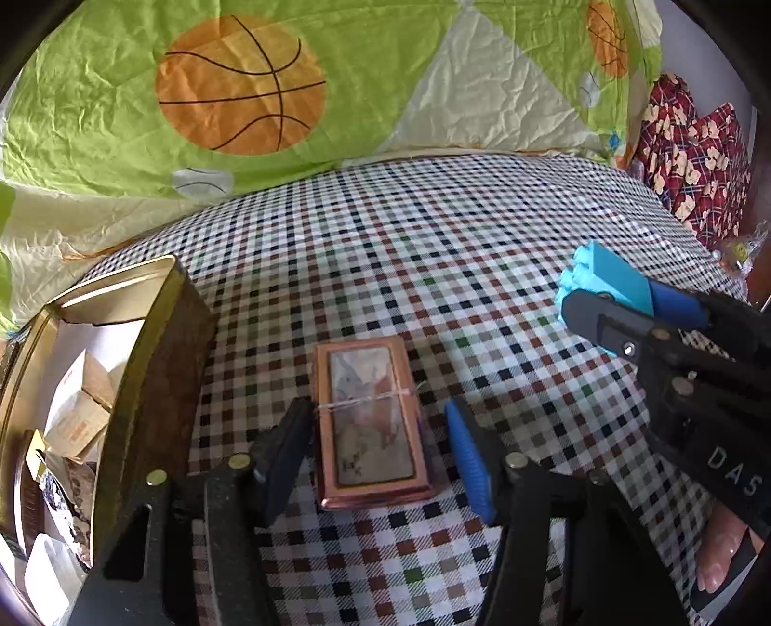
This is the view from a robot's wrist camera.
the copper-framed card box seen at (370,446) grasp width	39 millimeters
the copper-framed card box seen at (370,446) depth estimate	101 millimeters
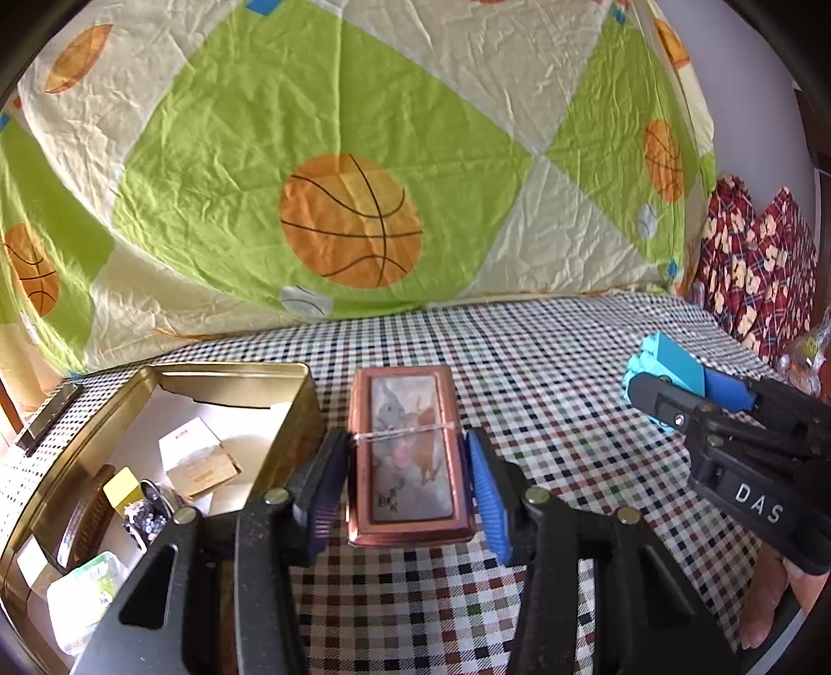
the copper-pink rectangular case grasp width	39 millimeters
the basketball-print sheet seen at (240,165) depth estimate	255 millimeters
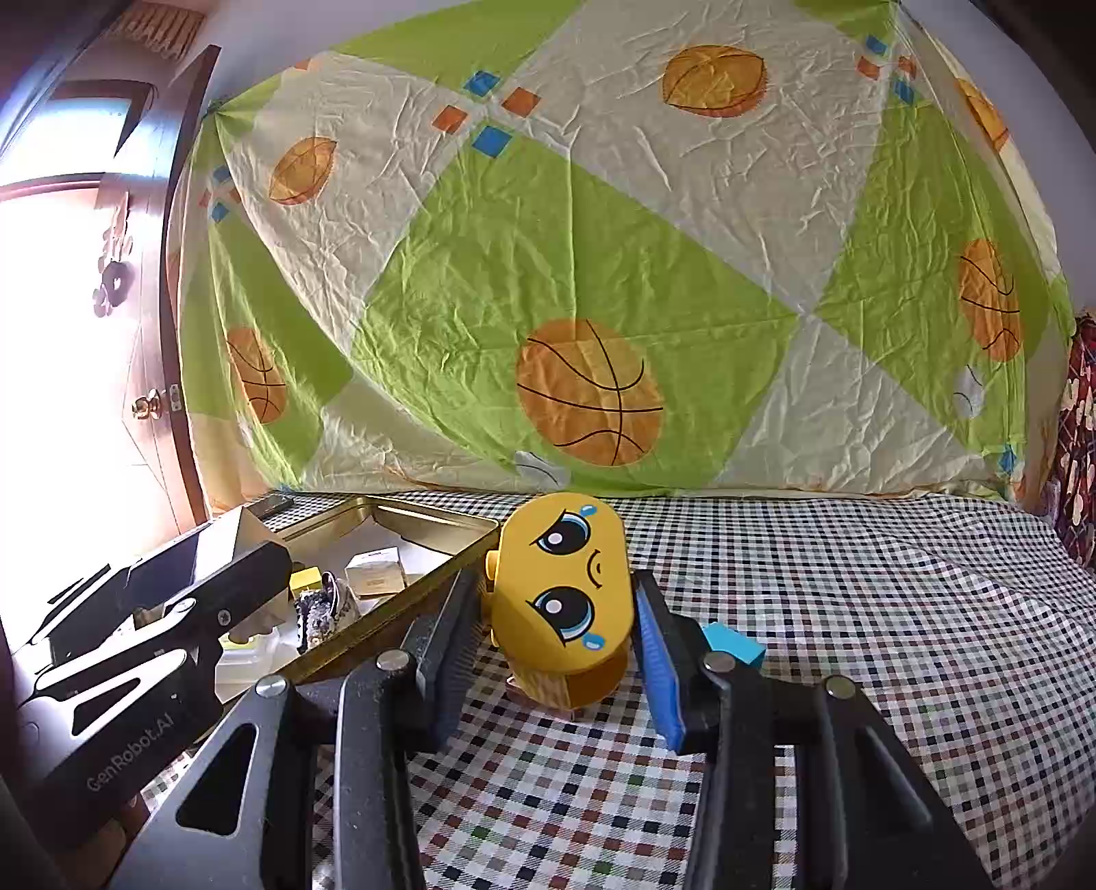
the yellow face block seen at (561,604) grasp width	37 millimeters
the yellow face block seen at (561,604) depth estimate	106 millimeters
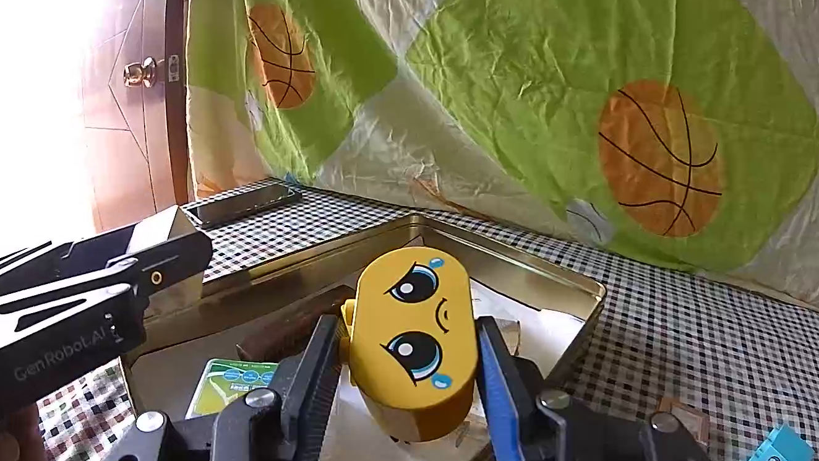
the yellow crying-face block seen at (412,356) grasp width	39 millimeters
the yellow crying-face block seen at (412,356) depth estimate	104 millimeters
